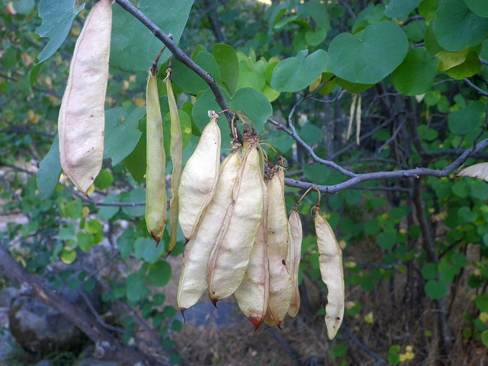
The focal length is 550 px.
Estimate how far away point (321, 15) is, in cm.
50.2
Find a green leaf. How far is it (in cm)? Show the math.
Pixel: (368, 52)
Edge pixels: (329, 66), (407, 40)
Apparent span = sqrt((407 - 329)^2 + (66 - 40)^2) = 82 px
True span: about 5.3 cm
Depth = focal length * true span / apparent span = 550 * 5.3 / 82 = 35.5 cm
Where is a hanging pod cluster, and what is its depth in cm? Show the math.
Pixel: (247, 234)
Edge pixels: (197, 147), (331, 338)
Apparent span = sqrt((331 - 197)^2 + (338 - 147)^2) = 233 px
True span: about 10.7 cm
Depth = focal length * true span / apparent span = 550 * 10.7 / 233 = 25.3 cm
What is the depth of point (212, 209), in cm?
25.0
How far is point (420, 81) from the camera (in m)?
0.36
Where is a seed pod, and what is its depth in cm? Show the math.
Pixel: (176, 163)
Edge pixels: (168, 75), (170, 252)
Apparent span = sqrt((170 - 168)^2 + (252 - 75)^2) = 177 px
True span: about 8.3 cm
Depth = focal length * true span / apparent span = 550 * 8.3 / 177 = 25.8 cm
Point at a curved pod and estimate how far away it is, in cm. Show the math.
Pixel: (331, 273)
Edge pixels: (317, 210), (335, 334)
Apparent span = sqrt((335 - 317)^2 + (334 - 210)^2) = 125 px
True span: about 6.8 cm
Depth = focal length * true span / apparent span = 550 * 6.8 / 125 = 29.9 cm
